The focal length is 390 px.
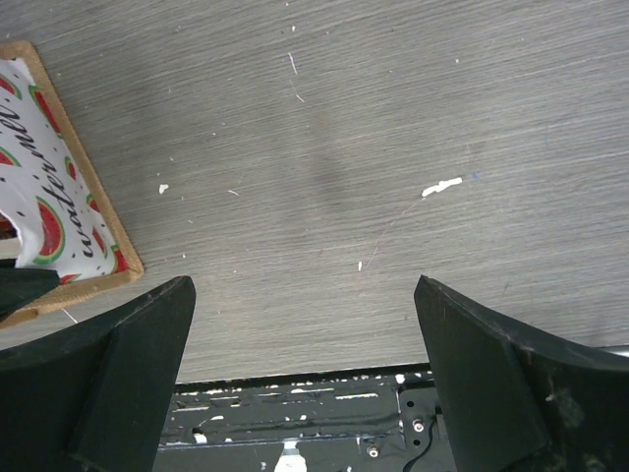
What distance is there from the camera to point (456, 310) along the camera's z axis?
0.109m

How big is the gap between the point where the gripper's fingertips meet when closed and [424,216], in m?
0.189

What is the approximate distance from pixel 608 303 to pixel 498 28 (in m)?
0.226

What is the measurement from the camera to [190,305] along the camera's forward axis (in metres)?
0.147

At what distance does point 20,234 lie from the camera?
0.752 ft

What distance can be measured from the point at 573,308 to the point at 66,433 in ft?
1.143

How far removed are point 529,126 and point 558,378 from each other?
270 millimetres

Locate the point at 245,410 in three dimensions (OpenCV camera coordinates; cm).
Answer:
(-6.3, 16.8, 37.9)

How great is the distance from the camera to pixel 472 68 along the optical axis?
0.279m

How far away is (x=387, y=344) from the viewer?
33.9 cm

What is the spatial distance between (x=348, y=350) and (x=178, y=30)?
0.996 ft

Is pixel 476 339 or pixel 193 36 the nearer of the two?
pixel 476 339

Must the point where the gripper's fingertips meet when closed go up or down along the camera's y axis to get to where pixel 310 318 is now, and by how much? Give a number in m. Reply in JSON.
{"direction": "down", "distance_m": 0.052}

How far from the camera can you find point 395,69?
287mm

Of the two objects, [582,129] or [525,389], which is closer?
[525,389]

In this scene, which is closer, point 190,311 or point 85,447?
point 85,447

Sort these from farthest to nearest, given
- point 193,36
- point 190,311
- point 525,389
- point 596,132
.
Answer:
point 193,36 > point 596,132 > point 190,311 > point 525,389

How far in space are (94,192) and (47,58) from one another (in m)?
0.119

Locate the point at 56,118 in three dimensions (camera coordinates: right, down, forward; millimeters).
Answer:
(-219, -106, 331)

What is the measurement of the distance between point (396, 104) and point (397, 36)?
48 mm

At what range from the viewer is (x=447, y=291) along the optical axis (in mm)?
124

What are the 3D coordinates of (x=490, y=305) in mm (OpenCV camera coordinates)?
(150, 54, 316)

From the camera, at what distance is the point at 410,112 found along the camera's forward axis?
0.292 meters

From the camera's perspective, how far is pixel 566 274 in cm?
30.1

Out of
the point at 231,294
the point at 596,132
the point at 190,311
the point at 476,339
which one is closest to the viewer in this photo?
the point at 476,339

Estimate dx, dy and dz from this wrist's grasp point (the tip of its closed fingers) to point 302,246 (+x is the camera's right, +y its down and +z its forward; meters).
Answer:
(-0.004, -0.013, 0.182)

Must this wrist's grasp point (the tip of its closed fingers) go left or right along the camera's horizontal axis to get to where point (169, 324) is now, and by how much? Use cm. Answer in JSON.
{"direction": "left", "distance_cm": 4.3}
